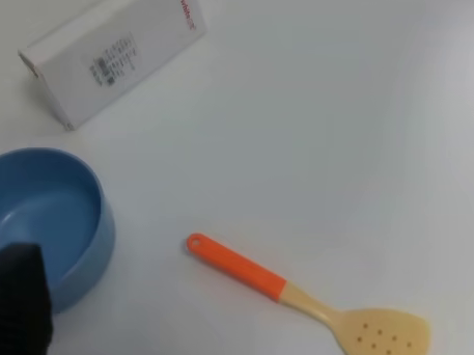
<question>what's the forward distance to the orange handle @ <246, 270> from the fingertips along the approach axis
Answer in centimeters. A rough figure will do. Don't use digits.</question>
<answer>twenty-seven centimetres</answer>
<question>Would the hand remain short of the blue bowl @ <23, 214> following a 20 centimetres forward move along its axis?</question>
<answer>yes</answer>
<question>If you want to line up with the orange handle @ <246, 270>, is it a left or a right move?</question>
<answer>left</answer>
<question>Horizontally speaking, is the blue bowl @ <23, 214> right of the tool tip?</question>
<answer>no</answer>
